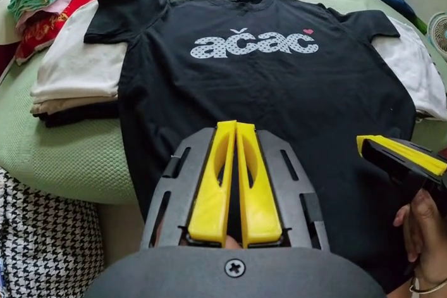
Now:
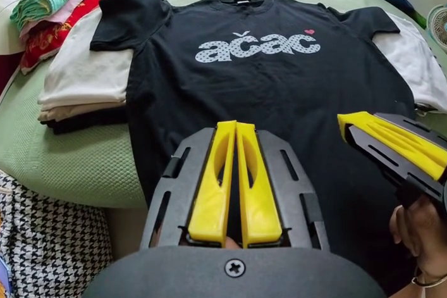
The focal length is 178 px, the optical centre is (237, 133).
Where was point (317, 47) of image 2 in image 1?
[315, 47]
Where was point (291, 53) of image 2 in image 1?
[288, 52]
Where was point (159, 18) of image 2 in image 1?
[156, 11]
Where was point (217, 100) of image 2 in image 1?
[209, 97]
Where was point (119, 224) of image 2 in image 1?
[110, 219]
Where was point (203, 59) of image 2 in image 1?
[198, 54]
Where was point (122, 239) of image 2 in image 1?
[112, 234]
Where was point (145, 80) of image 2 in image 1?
[137, 75]
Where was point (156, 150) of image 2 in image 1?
[147, 146]
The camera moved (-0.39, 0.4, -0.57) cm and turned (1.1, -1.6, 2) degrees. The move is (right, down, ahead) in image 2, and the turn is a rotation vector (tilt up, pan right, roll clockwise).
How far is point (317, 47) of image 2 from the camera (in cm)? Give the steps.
Match in image 1: (315, 47)
Lens distortion: too large to triangulate
Depth by eye ≈ 37.1 cm
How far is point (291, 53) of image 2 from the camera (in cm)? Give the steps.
Match in image 1: (288, 52)
Lens distortion: too large to triangulate
Depth by eye ≈ 36.2 cm
